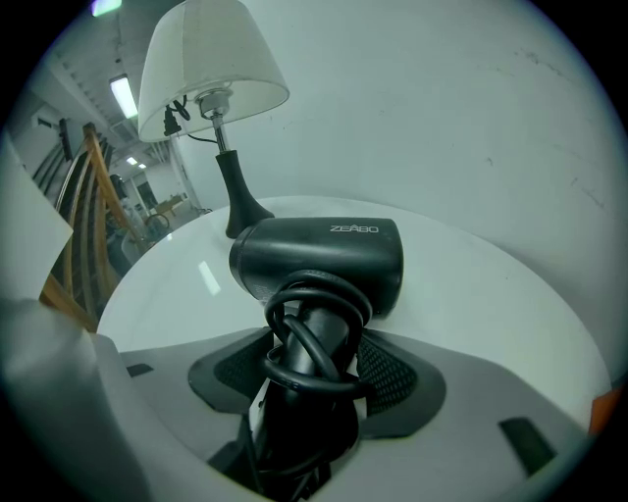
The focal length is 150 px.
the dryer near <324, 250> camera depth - 0.09 meters
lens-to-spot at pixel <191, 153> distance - 1.05 meters
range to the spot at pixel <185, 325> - 0.13 meters
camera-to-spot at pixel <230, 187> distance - 0.22 meters
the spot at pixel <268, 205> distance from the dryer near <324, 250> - 0.29 meters
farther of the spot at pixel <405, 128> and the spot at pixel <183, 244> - The spot at pixel <183, 244>
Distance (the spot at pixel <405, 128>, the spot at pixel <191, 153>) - 1.82 meters
